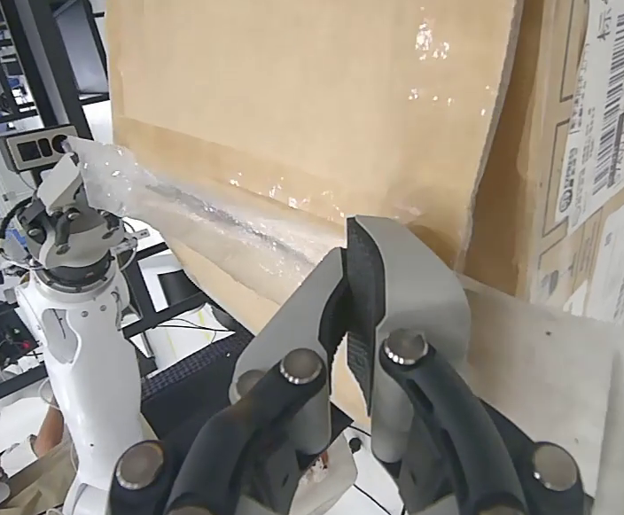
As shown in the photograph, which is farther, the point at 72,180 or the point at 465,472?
the point at 72,180

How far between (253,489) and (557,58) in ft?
0.351

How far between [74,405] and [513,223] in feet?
1.772

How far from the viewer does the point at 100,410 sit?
516 mm

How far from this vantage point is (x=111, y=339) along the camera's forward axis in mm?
509

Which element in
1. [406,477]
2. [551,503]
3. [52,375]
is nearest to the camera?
[551,503]

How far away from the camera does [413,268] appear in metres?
0.095

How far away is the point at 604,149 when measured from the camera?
0.125m

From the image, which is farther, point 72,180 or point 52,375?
point 52,375

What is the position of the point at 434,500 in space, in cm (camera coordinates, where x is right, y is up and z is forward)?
(2.1, -4.2, 7.3)

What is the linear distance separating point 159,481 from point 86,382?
49.5 cm

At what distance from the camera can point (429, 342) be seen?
0.294ft

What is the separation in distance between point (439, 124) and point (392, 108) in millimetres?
17

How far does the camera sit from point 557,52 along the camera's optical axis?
0.288 ft

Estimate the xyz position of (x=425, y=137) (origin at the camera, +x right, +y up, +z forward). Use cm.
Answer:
(3.0, 3.1, 11.1)

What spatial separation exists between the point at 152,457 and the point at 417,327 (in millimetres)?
53

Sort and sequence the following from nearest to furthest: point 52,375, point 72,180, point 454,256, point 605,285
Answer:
point 454,256 < point 605,285 < point 72,180 < point 52,375

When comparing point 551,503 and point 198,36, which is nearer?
point 551,503

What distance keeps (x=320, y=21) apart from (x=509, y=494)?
13.1cm

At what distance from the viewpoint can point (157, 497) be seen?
0.229ft

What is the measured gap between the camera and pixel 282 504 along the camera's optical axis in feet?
0.272

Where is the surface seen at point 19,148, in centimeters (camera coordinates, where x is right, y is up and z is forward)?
(-26.7, 9.7, 41.0)

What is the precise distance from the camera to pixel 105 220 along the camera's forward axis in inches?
15.54
